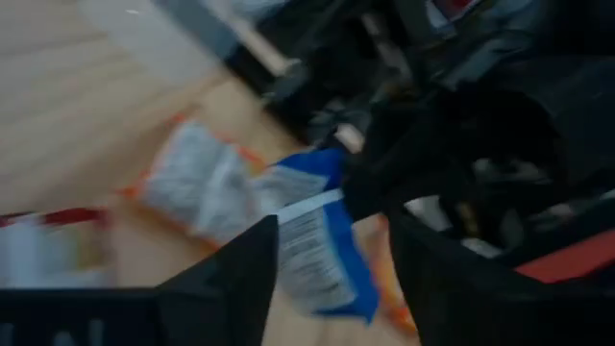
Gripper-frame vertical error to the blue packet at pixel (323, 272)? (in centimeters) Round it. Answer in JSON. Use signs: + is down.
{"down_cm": 5}

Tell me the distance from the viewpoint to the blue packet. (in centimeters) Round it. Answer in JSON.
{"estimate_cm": 17}

